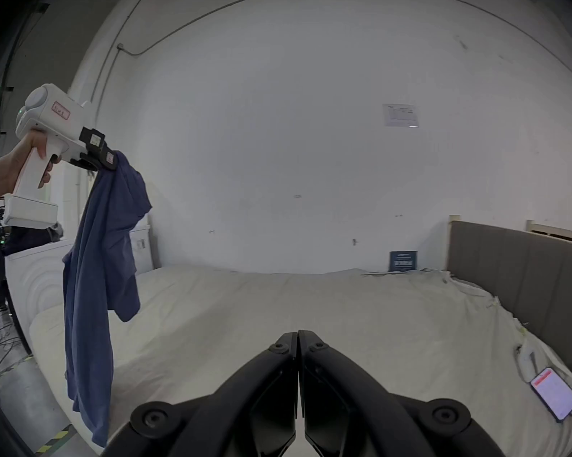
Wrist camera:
Operator: Work out how far the point at column 242, row 206 is from the camera's viewpoint. Report lengths in centimeters. Round it. Use a full sentence.
Robot: Along the camera's viewing axis, the point at column 242, row 206 is 135 centimetres out.
Operator: For this image, determine the depth of the point at column 152, row 182. Report lengths in centimeters. Round it. Use a full sentence.
Robot: The distance from the camera to the point at column 152, row 182 is 158 centimetres.
Operator: Could you estimate how far the point at column 317, row 261 is from the camera in centimeters? Round it. Use a full sentence.
Robot: From the viewpoint of this photo, the point at column 317, row 261 is 124 centimetres away.
Operator: Let me know the depth of the point at column 155, row 311. Report lengths in centimeters. Round it. Use a full sentence.
Robot: The camera sees the point at column 155, row 311 at a depth of 70 centimetres.
Operator: Which of the point at column 414, row 250 and the point at column 461, row 336 is at the front, depth-wise? Use a full sentence.
Robot: Comparing how far the point at column 414, row 250 and the point at column 461, row 336 are from the camera, the nearer is the point at column 461, row 336.
Operator: What distance is the point at column 339, row 148 from the camera at in centimeters? Round it. Use a full sentence.
Robot: The estimated depth of the point at column 339, row 148 from the camera is 115 centimetres.
Operator: Roughly how far is the point at column 152, row 182 from the point at column 461, row 336 in the actual scene in centimeters? Round it. Use a full sentence.
Robot: The point at column 152, row 182 and the point at column 461, row 336 sit about 220 centimetres from each other.
